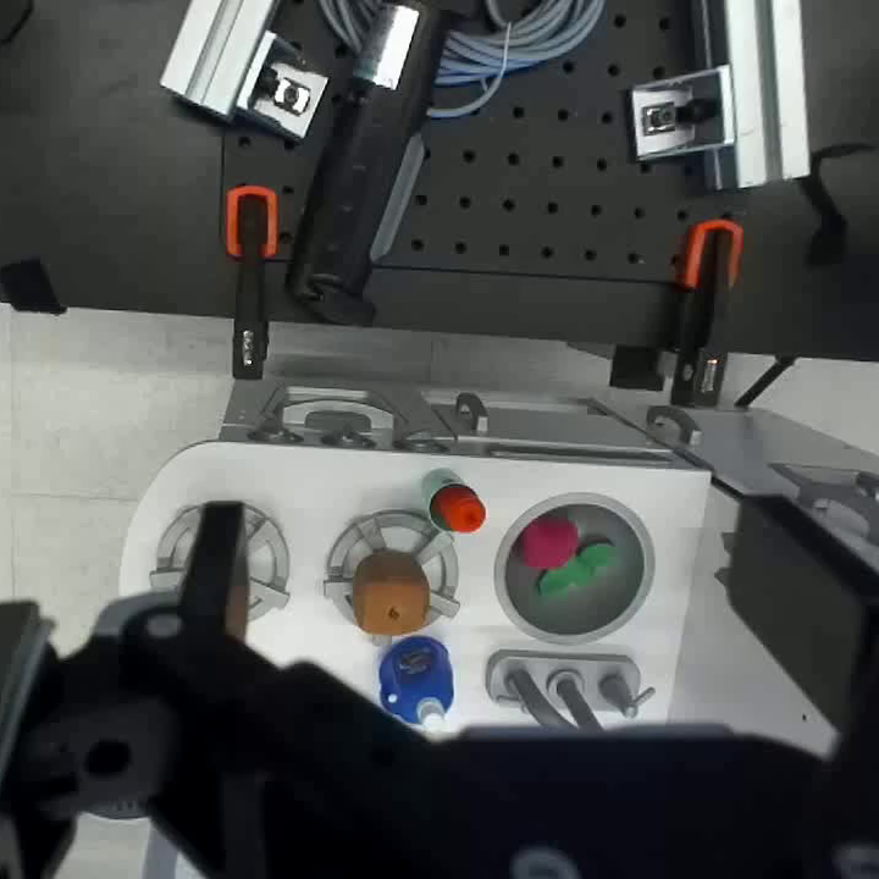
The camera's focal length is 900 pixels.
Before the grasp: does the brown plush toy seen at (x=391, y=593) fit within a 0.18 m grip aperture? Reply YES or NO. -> YES
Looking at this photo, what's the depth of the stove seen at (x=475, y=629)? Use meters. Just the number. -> 0.927
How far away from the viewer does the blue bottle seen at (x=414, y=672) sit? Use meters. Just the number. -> 0.891
